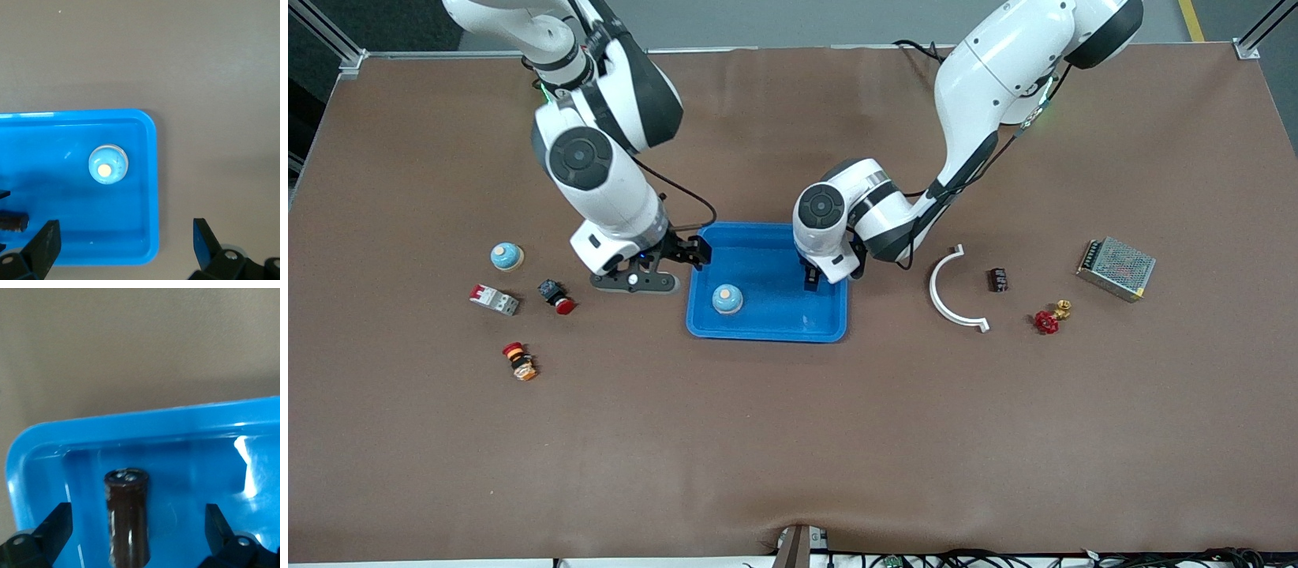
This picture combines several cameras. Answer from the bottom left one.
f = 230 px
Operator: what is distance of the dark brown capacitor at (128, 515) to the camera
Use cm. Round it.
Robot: 14 cm
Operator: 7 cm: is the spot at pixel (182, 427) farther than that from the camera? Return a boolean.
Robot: true
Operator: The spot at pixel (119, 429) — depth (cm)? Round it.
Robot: 13 cm
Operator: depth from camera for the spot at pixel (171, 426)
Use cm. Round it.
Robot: 12 cm
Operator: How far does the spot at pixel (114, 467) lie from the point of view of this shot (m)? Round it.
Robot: 0.16 m
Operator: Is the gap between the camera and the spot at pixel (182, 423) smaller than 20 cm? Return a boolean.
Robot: true
